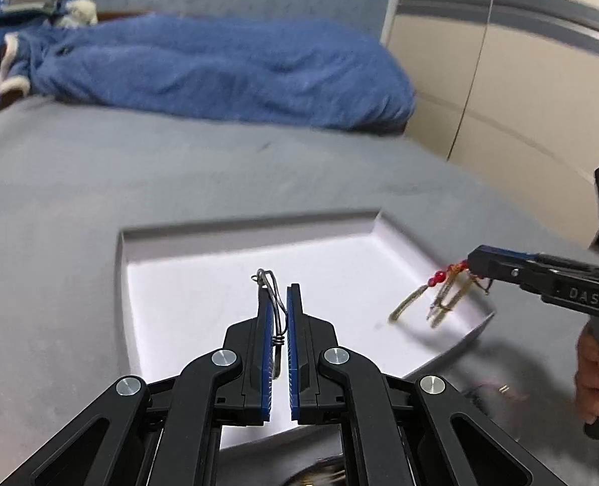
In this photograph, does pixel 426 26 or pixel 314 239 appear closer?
pixel 314 239

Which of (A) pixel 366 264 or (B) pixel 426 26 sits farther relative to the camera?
(B) pixel 426 26

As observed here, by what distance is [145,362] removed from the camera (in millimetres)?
174

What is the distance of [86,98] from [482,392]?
1.002 meters

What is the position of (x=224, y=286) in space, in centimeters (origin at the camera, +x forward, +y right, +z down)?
(25.5, -6.3, 3.7)

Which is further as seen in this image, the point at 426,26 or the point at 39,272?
the point at 426,26

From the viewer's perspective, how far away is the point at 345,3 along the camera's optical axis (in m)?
1.495

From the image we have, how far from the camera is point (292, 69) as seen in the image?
923 millimetres

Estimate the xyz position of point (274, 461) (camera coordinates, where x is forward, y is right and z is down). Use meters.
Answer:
(0.144, -0.012, 0.126)

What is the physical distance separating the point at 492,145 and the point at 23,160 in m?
1.685

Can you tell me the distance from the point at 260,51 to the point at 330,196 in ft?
2.425

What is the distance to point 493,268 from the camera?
0.614 feet

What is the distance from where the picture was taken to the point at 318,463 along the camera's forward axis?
0.464 feet

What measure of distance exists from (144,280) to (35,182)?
26.7cm

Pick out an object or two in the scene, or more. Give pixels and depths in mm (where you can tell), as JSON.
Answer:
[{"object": "thin silver wire ring bracelet", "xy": [269, 286]}, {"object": "rumpled blue fleece blanket", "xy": [206, 70], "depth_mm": 769}, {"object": "white floor", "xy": [241, 236], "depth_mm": 289}]

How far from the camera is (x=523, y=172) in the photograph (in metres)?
1.106

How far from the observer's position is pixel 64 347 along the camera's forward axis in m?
0.159

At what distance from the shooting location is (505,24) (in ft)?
3.173
